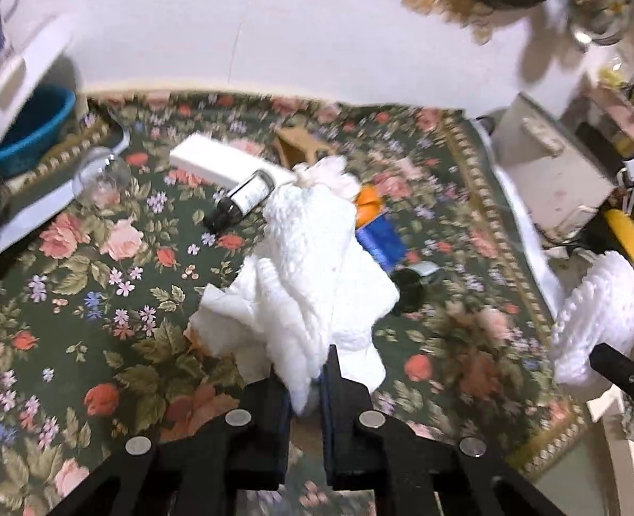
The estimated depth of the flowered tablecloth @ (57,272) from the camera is 210 mm.
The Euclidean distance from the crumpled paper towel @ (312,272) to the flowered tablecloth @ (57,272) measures 242 mm.
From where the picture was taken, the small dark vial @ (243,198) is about 284 mm away.
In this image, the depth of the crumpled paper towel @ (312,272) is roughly 101 mm.
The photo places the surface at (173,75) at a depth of 368 mm.
